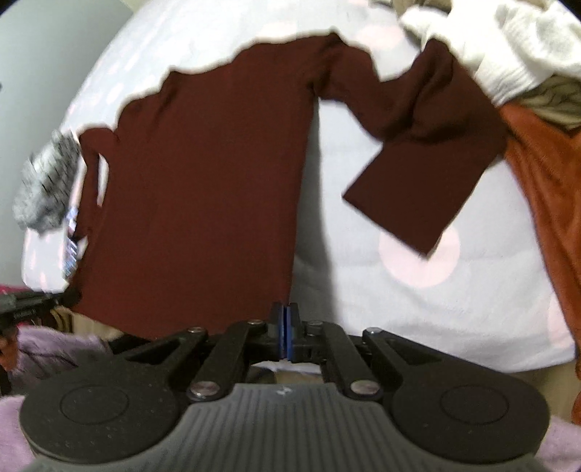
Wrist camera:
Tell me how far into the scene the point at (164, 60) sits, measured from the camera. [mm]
Approx. 483 mm
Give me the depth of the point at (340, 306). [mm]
Approx. 224 mm
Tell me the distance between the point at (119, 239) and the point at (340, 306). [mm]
Approx. 333 mm
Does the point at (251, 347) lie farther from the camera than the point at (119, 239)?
No
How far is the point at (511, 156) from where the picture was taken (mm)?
Approx. 180 mm
